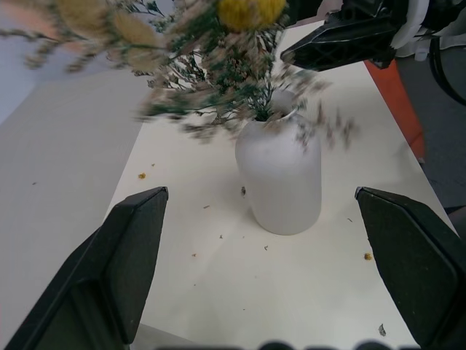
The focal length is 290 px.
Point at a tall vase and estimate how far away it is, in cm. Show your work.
Pixel: (279, 154)
Edge pixels: (241, 176), (321, 152)
Size in the image = √((321 − 241)² + (176 − 152)²) = 84 px
Actual size ≈ 7.2 cm
Depth = focal length × actual size / size in the image = 290 × 7.2 / 84 = 24.9 cm
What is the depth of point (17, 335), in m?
0.052
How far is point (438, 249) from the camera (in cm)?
6.3
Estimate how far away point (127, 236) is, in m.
0.068
